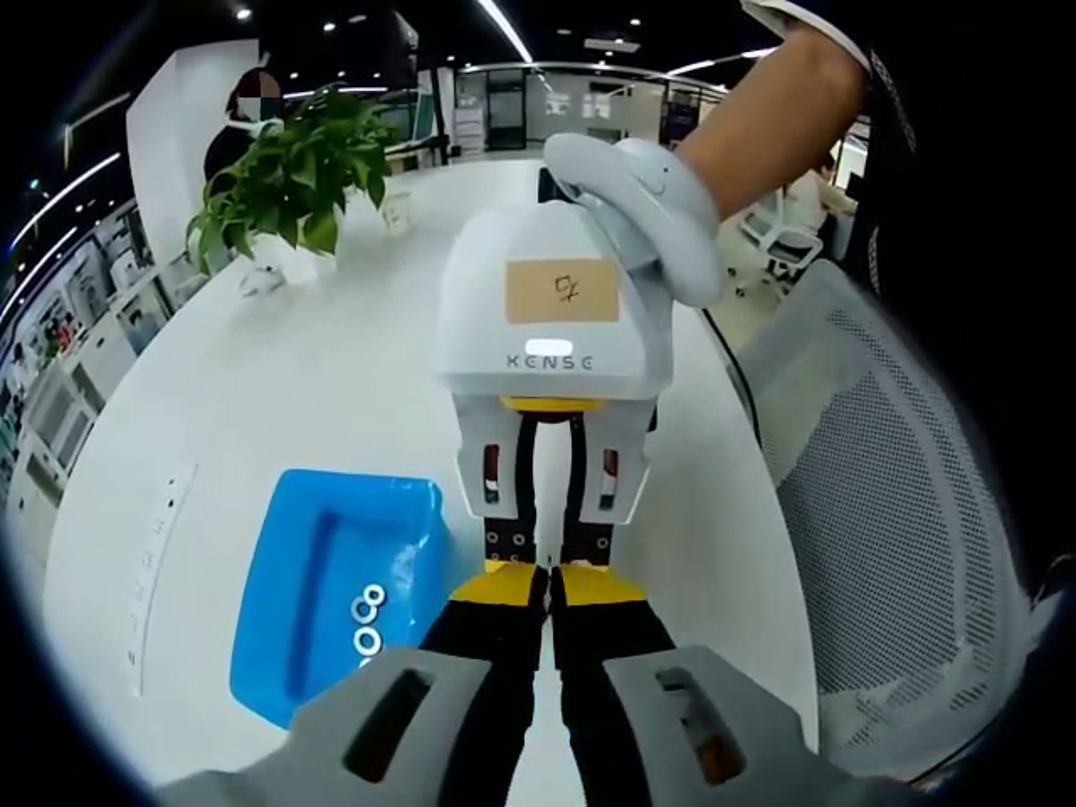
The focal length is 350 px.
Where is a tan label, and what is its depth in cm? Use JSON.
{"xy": [574, 290], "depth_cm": 7.7}
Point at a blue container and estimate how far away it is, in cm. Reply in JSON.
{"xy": [342, 533], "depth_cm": 21.6}
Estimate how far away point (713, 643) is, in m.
0.166
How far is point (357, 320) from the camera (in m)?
0.409
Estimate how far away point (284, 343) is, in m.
0.383
